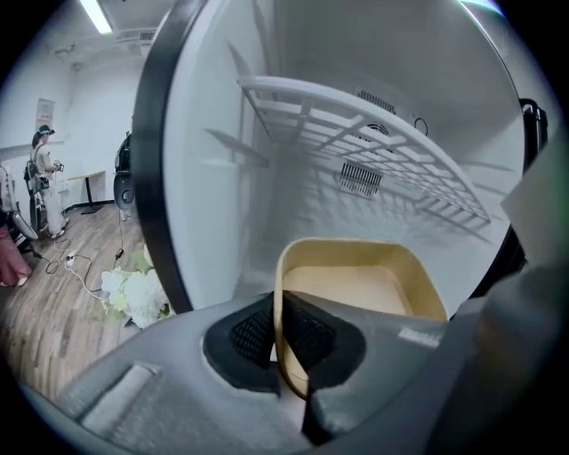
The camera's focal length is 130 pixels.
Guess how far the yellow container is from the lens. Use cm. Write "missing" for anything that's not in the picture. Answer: 13.6
